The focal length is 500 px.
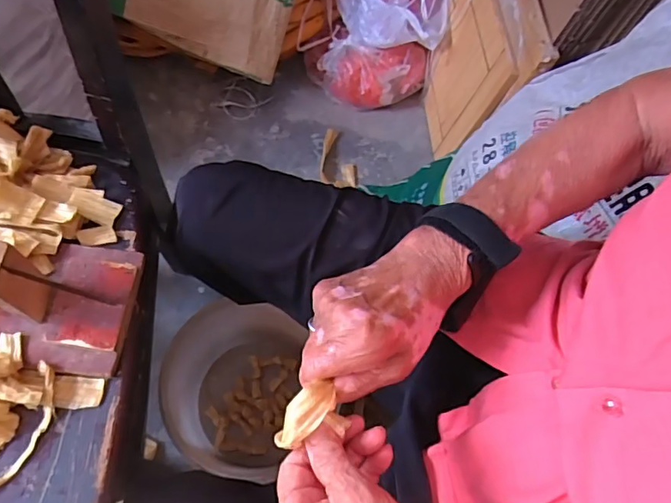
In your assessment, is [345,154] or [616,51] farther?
[345,154]

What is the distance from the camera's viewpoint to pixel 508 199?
359 mm

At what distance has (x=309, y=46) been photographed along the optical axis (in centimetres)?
105.5

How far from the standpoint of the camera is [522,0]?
0.801 m

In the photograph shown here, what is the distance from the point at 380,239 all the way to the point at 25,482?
357 mm

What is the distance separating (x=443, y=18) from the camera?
98.7cm

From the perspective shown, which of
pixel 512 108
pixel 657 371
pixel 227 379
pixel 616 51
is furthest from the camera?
pixel 227 379

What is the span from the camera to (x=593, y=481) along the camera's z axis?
0.892 feet

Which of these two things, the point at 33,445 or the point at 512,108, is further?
the point at 512,108

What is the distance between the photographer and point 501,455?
335mm

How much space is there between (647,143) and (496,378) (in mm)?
200

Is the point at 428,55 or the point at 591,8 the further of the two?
the point at 428,55

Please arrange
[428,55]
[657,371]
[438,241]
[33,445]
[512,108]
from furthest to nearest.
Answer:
1. [428,55]
2. [512,108]
3. [33,445]
4. [438,241]
5. [657,371]

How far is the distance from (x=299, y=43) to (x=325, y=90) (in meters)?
0.112

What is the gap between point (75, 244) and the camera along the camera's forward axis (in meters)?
0.473

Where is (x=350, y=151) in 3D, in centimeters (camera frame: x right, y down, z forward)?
(2.8, -20.9, 104.5)

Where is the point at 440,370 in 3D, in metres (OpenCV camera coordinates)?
(0.084, 0.097, 0.419)

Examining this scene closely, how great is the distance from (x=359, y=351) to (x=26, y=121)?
46.1 cm

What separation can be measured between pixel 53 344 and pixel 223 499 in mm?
206

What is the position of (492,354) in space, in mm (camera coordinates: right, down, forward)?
(113, 74, 374)

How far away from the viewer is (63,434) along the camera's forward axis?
41.6 cm

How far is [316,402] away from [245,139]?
0.815 m

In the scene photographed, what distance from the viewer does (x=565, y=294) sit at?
0.377m
